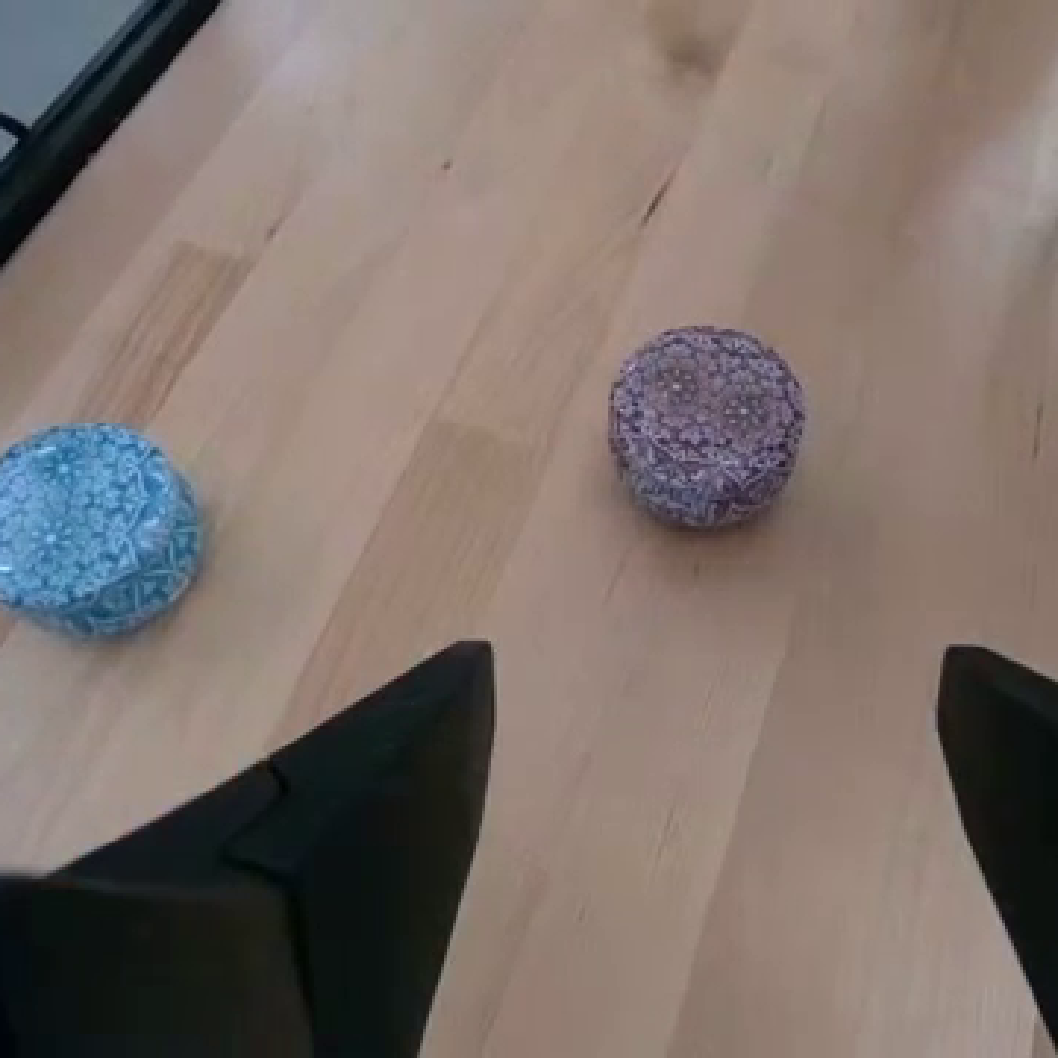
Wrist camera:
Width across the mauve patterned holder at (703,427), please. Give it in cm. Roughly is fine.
6 centimetres.
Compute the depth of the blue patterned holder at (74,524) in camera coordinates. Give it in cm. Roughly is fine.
27 centimetres.
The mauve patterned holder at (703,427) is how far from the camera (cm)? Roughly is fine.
29 centimetres.
